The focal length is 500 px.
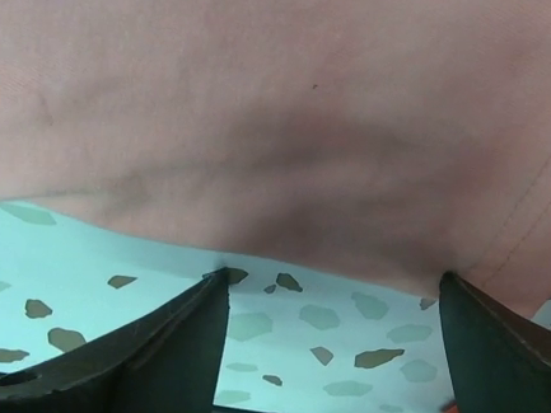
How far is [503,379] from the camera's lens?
0.086 metres

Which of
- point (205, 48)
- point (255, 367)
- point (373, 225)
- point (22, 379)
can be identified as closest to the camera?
point (22, 379)

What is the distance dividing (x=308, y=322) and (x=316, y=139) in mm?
76

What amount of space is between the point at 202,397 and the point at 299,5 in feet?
0.294

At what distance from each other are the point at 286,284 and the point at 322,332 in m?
0.029

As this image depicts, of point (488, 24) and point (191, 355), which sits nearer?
point (488, 24)

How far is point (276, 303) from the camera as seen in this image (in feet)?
0.523

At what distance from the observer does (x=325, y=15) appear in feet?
0.303

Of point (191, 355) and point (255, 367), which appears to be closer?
point (191, 355)

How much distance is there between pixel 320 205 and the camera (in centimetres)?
12.6

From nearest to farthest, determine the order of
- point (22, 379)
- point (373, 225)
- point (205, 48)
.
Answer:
point (22, 379) < point (205, 48) < point (373, 225)

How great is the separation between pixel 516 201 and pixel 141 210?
0.310ft

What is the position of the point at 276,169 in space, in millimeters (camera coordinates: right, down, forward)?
(1, -9, 119)

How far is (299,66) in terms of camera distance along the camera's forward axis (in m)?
0.100

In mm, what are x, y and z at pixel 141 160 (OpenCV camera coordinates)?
(-30, -10, 120)

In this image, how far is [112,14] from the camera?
9.7 centimetres

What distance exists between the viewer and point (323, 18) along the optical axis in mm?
93

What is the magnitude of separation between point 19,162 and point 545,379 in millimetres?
117

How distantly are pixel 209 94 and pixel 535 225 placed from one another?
0.087 metres

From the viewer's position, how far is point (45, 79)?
0.355 ft

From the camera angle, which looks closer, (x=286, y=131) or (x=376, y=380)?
(x=286, y=131)

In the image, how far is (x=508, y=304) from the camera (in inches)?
5.73

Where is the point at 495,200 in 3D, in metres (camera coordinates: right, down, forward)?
(0.055, -0.002, 0.120)
